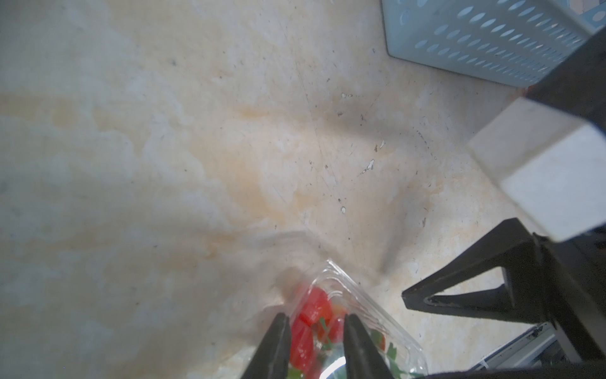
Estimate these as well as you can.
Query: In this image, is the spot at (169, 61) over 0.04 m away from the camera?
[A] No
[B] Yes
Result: B
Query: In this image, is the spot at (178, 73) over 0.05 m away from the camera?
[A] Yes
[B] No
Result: A
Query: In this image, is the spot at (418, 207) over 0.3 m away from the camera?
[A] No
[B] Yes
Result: A
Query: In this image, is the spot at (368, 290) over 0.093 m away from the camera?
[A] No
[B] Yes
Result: B
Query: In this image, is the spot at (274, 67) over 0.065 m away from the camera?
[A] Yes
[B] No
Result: A
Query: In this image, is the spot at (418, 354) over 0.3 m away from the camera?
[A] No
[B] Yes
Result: A
